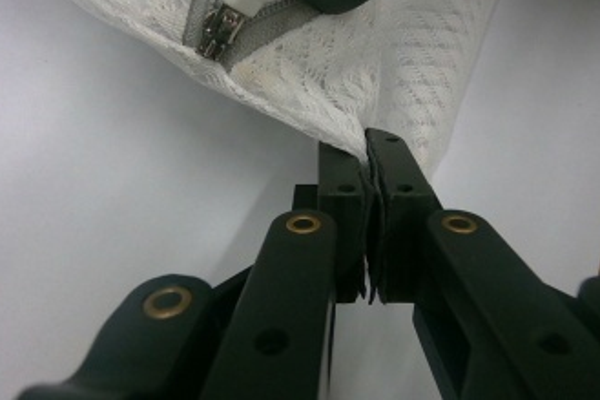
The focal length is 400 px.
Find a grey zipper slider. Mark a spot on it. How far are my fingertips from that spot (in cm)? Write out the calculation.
Where the fingertips would meet: at (349, 163), depth: about 10.8 cm
Grey zipper slider: at (223, 22), depth: about 8.5 cm
Forward = object depth - fingertip depth = 8.5 - 10.8 = -2.3 cm
Right of the fingertips: about -2.8 cm
Down from the fingertips: about -2.9 cm
Distance = sqrt(forward^2 + right^2 + down^2) = sqrt((-2.3)^2 + (-2.8)^2 + (-2.9)^2) = 4.6 cm
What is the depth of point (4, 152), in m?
0.098
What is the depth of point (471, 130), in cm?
13.2
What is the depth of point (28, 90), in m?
0.104
